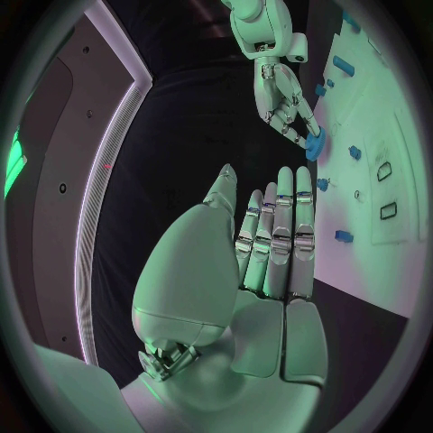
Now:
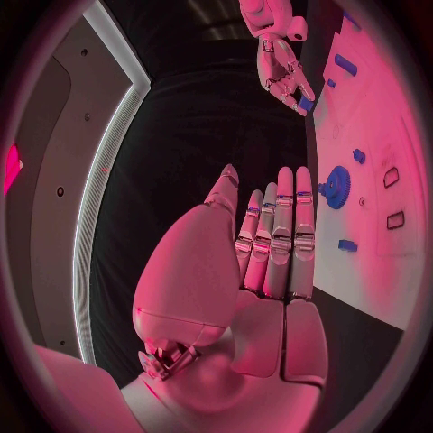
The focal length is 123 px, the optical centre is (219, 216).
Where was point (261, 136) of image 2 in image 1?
[262, 134]
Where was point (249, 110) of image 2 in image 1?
[250, 108]
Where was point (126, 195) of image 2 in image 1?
[129, 191]
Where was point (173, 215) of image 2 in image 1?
[176, 210]
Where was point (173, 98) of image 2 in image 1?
[175, 96]
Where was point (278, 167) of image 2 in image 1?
[277, 166]
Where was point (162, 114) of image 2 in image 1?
[164, 111]
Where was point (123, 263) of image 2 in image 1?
[125, 259]
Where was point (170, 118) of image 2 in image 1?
[172, 116]
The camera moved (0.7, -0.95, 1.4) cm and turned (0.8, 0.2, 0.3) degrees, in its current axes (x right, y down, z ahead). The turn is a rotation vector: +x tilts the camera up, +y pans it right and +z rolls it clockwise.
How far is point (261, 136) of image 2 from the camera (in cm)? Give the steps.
In image 1: (262, 134)
Lens distortion: too large to triangulate
Depth by eye ≈ 62.7 cm
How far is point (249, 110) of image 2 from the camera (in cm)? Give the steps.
In image 1: (250, 108)
Lens distortion: too large to triangulate
Depth by eye ≈ 67.9 cm
